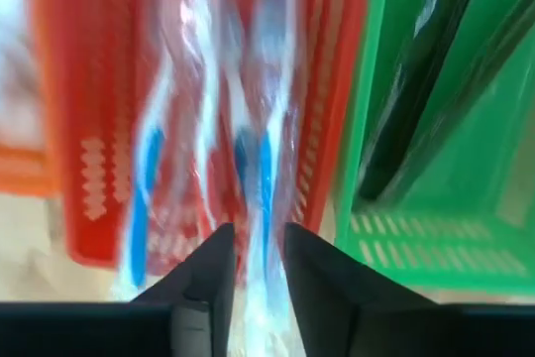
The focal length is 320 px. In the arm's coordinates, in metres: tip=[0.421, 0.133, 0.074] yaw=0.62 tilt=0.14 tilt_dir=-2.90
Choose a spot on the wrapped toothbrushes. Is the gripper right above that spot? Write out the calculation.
Wrapped toothbrushes: pixel (248, 149)
Going straight down, the gripper lands at: (267, 211)
Gap right in the picture ~ -0.010 m
Gap up in the picture ~ 0.023 m
Picture right, in the arm's axes = (cos(yaw), sin(yaw)) = (cos(0.62), sin(0.62)) = (0.814, 0.581)
Picture up, in the arm's axes = (-sin(yaw), cos(yaw)) = (-0.581, 0.814)
Move = gap right * picture right + gap up * picture up = -0.010 * (0.814, 0.581) + 0.023 * (-0.581, 0.814) = (-0.022, 0.013) m
Target = tip + move = (0.421, 0.133) + (-0.022, 0.013) = (0.399, 0.146) m
Length of the move = sqrt((-0.022)**2 + 0.013**2) = 0.026 m
Lined up (within 0.02 m)? 0.026 >= 0.02, so no
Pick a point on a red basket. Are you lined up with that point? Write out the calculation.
Red basket: pixel (90, 188)
Going straight down, the gripper lands at: (267, 211)
Gap right in the picture ~ -0.083 m
Gap up in the picture ~ 0.004 m
Picture right, in the arm's axes = (cos(yaw), sin(yaw)) = (cos(0.62), sin(0.62)) = (0.814, 0.581)
Picture up, in the arm's axes = (-sin(yaw), cos(yaw)) = (-0.581, 0.814)
Move = gap right * picture right + gap up * picture up = -0.083 * (0.814, 0.581) + 0.004 * (-0.581, 0.814) = (-0.070, -0.045) m
Target = tip + move = (0.421, 0.133) + (-0.070, -0.045) = (0.351, 0.088) m
Length of the move = sqrt((-0.070)**2 + (-0.045)**2) = 0.083 m
Lined up (within 0.02 m)? 0.083 >= 0.02, so no
